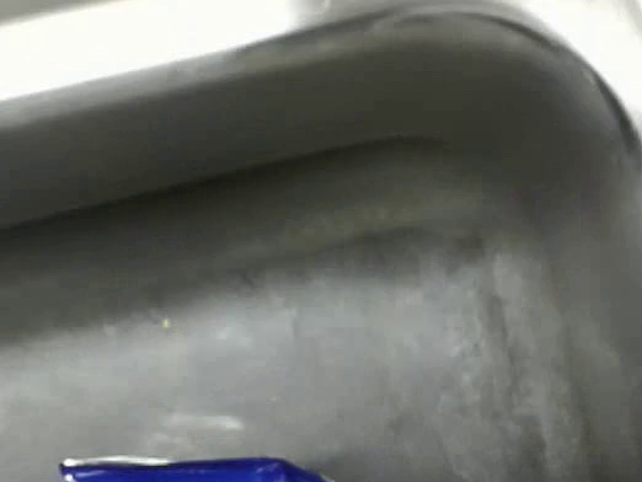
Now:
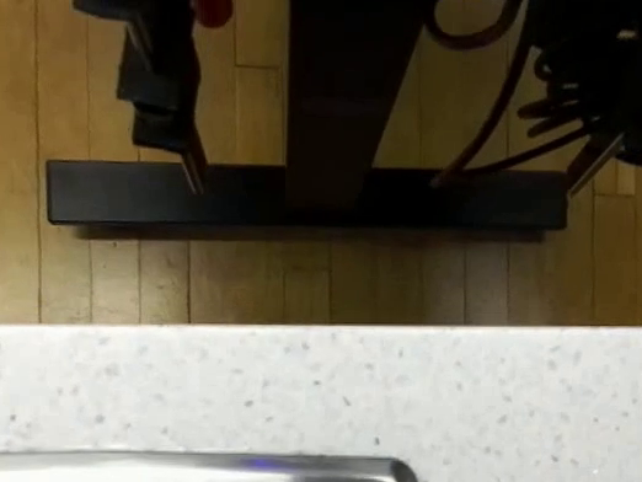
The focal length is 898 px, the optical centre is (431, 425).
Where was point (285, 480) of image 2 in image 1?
out of view
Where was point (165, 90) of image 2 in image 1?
out of view
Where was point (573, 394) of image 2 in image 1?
out of view
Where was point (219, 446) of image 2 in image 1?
out of view
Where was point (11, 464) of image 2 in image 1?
out of view
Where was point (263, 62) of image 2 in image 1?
out of view
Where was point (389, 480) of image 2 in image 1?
out of view
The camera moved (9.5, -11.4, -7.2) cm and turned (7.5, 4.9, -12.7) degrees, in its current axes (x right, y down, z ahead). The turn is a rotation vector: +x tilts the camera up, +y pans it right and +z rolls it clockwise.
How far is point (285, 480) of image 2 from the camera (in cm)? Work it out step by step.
Same point in image 1: out of view, so can't triangulate
Depth ≈ 28.4 cm
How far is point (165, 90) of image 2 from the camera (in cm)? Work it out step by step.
Same point in image 1: out of view, so can't triangulate
Depth ≈ 33.5 cm
